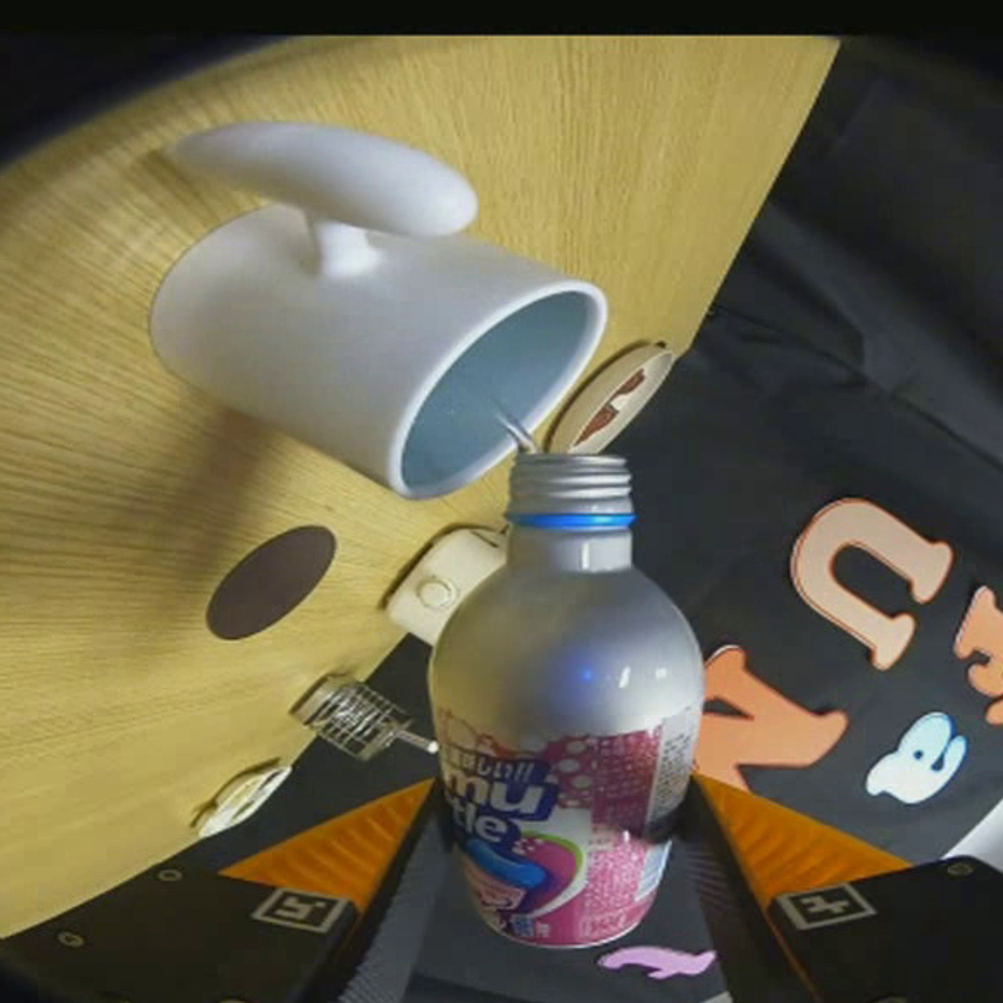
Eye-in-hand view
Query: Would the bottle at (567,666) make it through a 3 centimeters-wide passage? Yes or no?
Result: No.
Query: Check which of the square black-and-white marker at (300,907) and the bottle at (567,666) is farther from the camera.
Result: The bottle.
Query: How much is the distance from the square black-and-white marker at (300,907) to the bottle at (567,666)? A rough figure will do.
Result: ~7 centimeters.
